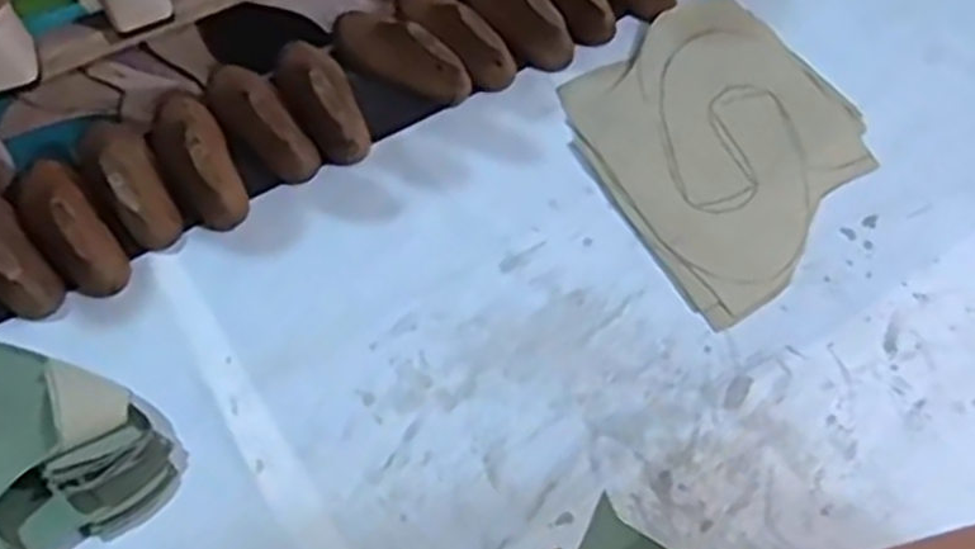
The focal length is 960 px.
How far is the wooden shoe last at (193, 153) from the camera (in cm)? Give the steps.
Endpoints: (169, 94), (229, 230)
Real span ≈ 11.9 cm
Apparent span = sqrt((229 - 169)^2 + (230 - 94)^2) = 149 px
Depth = focal length * real span / apparent span = 960 * 11.9 / 149 = 76.7 cm
